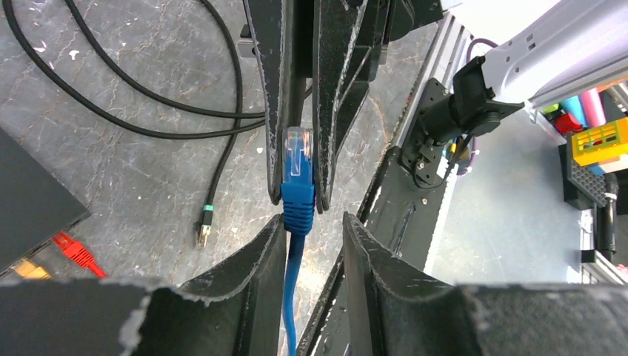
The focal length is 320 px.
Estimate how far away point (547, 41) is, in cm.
32.8
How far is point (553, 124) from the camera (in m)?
0.762
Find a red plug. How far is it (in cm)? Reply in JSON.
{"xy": [75, 251], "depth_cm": 26.0}
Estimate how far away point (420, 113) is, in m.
0.520
